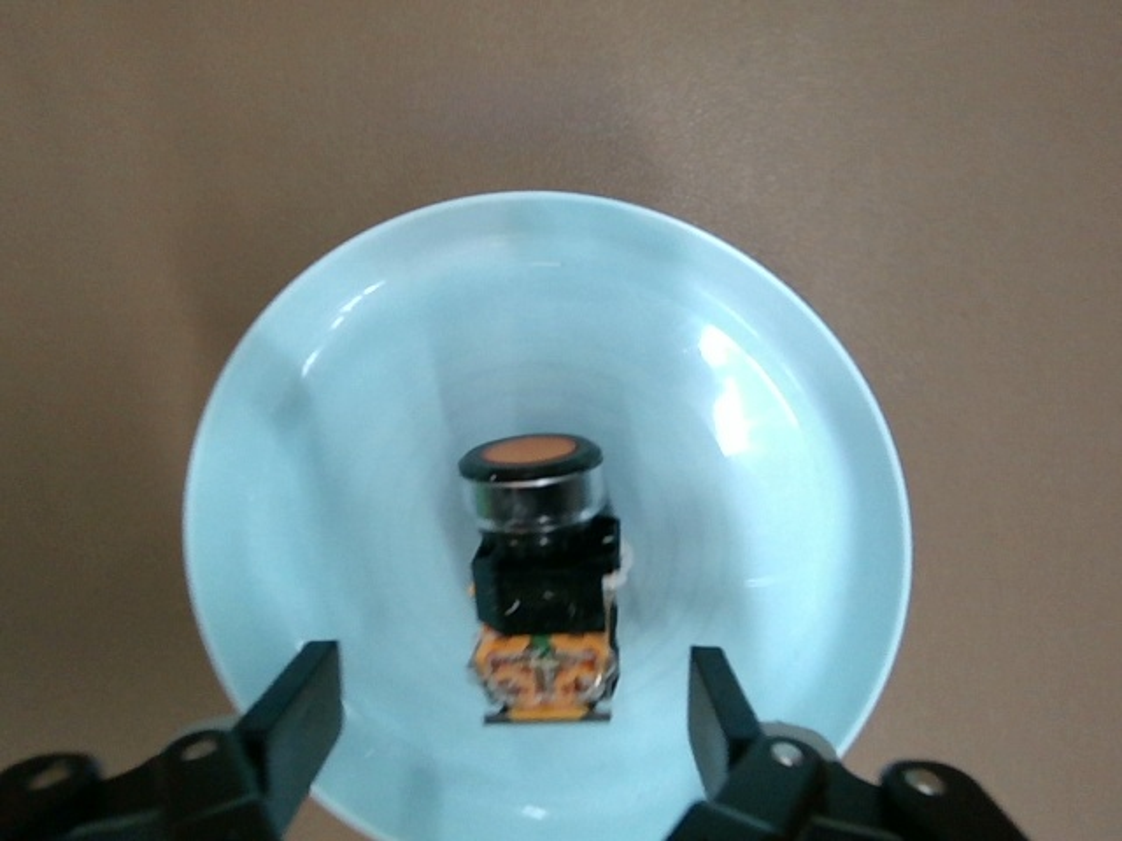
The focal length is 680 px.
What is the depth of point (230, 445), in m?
0.179
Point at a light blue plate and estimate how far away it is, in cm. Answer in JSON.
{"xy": [477, 319], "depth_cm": 17.6}
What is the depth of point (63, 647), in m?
0.210
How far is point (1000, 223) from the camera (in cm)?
16.6
